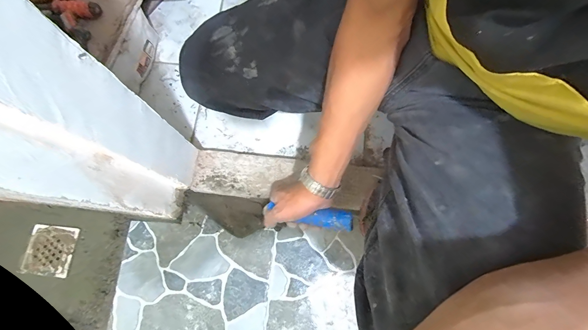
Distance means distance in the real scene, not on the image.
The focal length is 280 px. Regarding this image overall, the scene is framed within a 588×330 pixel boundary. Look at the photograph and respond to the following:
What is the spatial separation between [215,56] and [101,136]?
0.189 metres

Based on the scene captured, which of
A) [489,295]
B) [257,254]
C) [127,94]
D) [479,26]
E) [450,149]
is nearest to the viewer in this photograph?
[489,295]

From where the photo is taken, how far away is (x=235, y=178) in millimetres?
573

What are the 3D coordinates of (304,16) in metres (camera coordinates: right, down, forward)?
(0.014, -0.206, 0.390)

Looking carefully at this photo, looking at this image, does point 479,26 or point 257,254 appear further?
point 257,254

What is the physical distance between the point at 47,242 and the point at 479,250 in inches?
30.05

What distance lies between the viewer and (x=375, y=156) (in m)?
0.633

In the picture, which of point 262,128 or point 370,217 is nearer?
point 370,217

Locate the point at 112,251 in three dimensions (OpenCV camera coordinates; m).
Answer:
(-0.377, 0.180, 0.585)

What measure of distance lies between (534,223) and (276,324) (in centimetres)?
45.9

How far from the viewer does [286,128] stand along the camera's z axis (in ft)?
2.128

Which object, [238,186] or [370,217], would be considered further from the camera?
[238,186]

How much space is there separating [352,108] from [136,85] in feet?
1.867

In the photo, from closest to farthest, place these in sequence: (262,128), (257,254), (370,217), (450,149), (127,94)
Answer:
1. (450,149)
2. (127,94)
3. (370,217)
4. (257,254)
5. (262,128)

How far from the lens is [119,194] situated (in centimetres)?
38.3

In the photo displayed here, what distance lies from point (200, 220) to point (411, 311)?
0.468 m

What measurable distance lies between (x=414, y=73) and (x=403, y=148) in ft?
0.327

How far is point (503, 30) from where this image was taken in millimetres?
186

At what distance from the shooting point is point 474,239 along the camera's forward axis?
213 mm

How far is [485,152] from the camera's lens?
265mm

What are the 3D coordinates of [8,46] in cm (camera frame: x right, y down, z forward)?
(-21.8, -9.1, 21.5)

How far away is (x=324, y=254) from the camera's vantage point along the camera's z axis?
550 mm

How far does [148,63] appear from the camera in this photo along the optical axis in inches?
27.31
